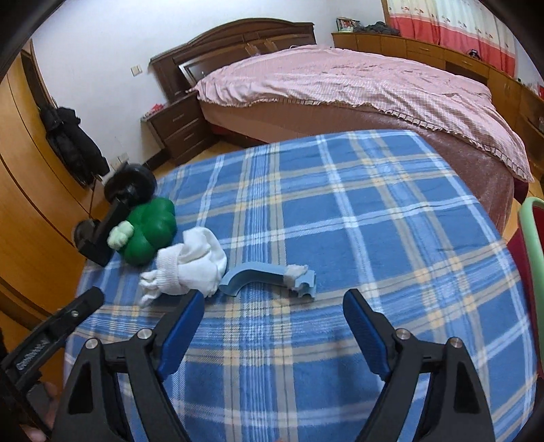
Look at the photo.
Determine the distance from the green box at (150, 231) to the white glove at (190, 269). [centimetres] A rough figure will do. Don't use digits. nine centimetres
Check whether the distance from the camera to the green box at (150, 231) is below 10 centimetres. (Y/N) N
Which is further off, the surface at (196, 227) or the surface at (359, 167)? the surface at (359, 167)
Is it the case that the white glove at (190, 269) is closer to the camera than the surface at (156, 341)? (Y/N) N
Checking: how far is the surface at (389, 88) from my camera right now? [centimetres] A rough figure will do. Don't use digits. fifty-two centimetres
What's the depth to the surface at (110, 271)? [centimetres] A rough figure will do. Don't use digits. twenty-two centimetres
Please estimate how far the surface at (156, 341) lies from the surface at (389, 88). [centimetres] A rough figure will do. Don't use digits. eighty-six centimetres
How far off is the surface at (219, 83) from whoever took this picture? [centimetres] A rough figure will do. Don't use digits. one hundred sixteen centimetres
